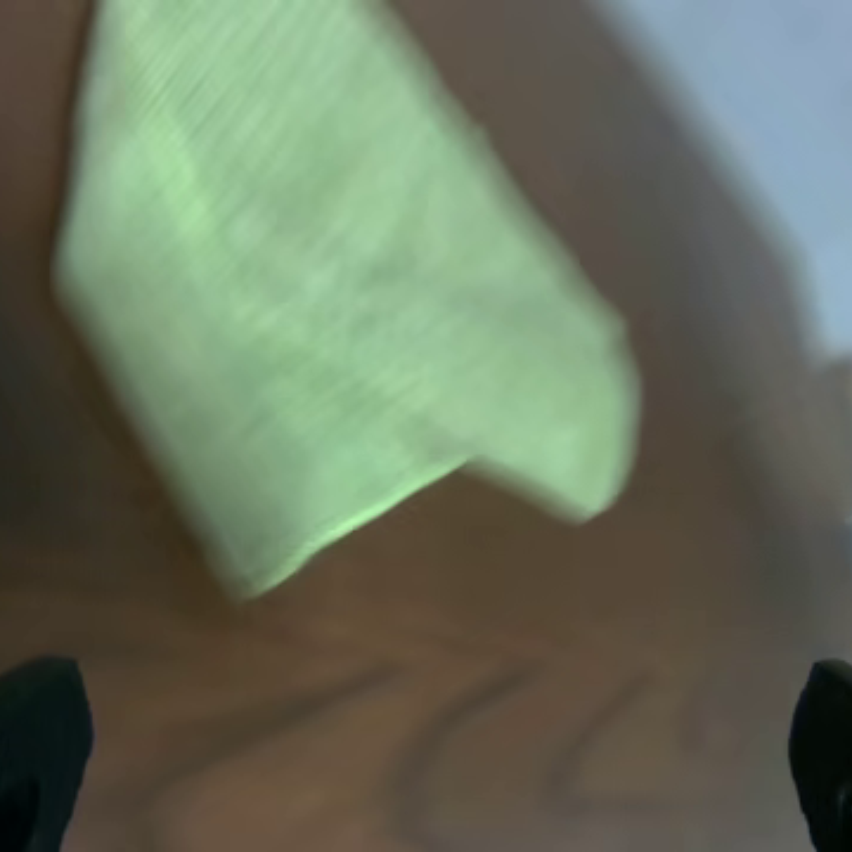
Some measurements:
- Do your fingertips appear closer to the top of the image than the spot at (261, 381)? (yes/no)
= No.
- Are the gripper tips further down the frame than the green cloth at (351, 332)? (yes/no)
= Yes.
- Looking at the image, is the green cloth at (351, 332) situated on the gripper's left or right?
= left
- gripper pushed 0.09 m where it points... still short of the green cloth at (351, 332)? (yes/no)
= Yes.
